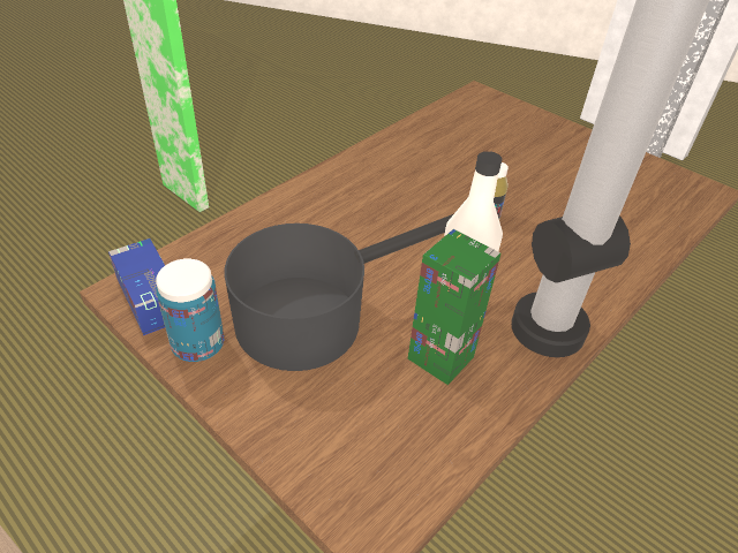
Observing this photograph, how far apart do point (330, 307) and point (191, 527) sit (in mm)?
778

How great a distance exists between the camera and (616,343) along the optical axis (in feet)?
6.283

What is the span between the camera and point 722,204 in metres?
1.244

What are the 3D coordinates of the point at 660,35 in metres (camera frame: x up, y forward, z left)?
(0.237, 0.631, -0.286)

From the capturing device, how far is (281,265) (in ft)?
3.307

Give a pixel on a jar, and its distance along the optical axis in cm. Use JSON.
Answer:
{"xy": [190, 309], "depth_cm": 82.0}

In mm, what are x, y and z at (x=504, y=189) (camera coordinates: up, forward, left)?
(152, 1104, -235)

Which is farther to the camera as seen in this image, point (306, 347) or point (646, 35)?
point (306, 347)

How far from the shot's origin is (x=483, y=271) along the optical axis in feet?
2.528

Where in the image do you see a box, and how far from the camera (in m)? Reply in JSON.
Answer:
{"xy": [140, 281], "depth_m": 0.927}

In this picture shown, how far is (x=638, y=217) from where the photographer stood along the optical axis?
1203mm

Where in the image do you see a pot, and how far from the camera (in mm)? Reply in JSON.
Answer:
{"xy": [303, 287], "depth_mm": 1017}

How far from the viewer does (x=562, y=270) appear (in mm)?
832

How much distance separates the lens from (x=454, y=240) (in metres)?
0.805

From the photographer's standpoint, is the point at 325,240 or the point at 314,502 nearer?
the point at 314,502

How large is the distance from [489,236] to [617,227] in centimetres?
16.6

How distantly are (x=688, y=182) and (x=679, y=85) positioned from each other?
1.916ft

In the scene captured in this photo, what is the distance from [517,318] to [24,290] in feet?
5.419

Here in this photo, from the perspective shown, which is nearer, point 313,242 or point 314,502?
point 314,502

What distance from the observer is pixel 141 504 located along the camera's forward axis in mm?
1465
